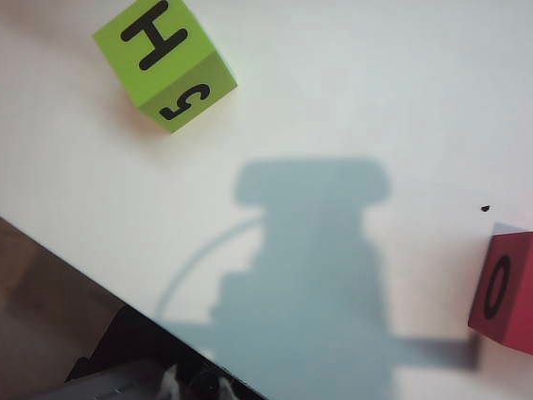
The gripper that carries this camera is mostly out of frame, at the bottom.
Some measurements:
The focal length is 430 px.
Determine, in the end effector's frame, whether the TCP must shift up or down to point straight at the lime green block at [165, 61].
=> up
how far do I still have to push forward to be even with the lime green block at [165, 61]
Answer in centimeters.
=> 17 cm
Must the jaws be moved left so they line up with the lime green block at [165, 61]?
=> yes
